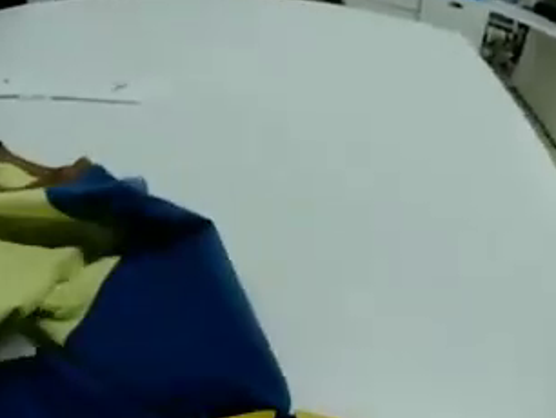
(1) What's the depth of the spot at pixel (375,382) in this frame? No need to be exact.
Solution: The depth is 17 cm.
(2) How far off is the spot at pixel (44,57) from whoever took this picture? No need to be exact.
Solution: The spot at pixel (44,57) sits about 48 cm away.
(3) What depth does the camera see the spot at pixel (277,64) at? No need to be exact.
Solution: The camera is 46 cm from the spot at pixel (277,64).
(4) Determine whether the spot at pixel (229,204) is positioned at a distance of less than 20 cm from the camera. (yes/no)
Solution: no
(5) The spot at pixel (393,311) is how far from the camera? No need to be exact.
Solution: 20 cm from the camera.
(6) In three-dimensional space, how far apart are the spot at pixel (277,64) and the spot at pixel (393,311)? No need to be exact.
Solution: About 36 cm, straight-line.
